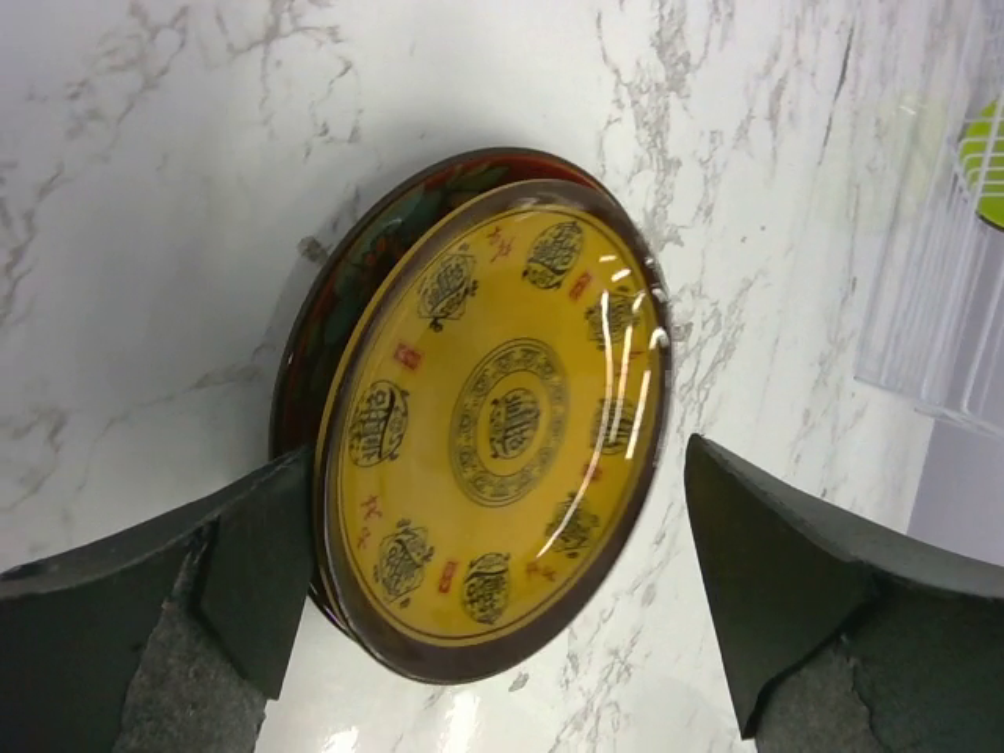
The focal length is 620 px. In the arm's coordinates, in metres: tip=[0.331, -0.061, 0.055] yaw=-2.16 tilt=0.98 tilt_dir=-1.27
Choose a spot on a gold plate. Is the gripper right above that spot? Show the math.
Gold plate: pixel (496, 408)
Spot straight below the gripper: (437, 434)
Offset right in the image ≈ 0.023 m
Offset up in the image ≈ 0.003 m
Image right, in the arm's axes = (cos(yaw), sin(yaw)) = (cos(-2.16), sin(-2.16)) = (-0.556, -0.831)
Image up, in the arm's axes = (-sin(yaw), cos(yaw)) = (0.831, -0.556)
Move = offset right × image right + offset up × image up = 0.023 × (-0.556, -0.831) + 0.003 × (0.831, -0.556) = (-0.010, -0.021) m
Goal = tip + move = (0.331, -0.061) + (-0.010, -0.021) = (0.321, -0.082) m
Distance to move = √((-0.010)² + (-0.021)²) = 0.023 m
Lined up (within 0.02 m)? 0.023 ≥ 0.02, so no
